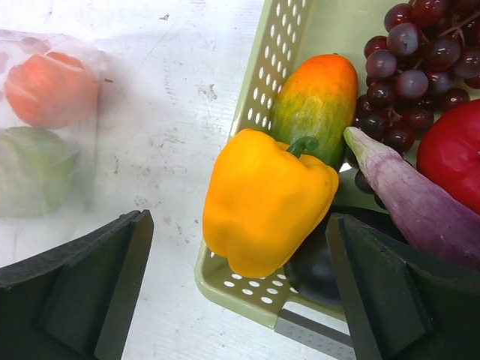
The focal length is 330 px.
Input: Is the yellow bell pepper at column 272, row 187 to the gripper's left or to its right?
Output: Right
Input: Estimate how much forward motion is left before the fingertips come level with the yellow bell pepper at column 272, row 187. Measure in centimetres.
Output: 2.3 centimetres
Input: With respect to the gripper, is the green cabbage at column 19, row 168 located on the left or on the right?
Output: Left
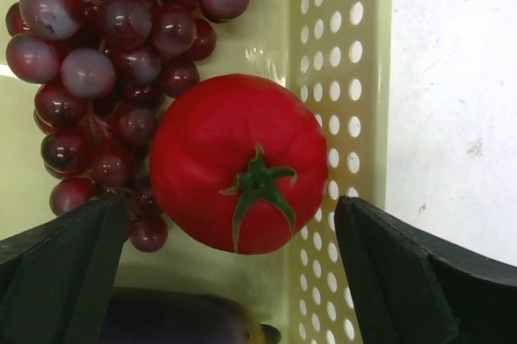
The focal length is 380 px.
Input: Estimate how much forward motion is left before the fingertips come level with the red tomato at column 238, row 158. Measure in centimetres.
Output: 0.9 centimetres
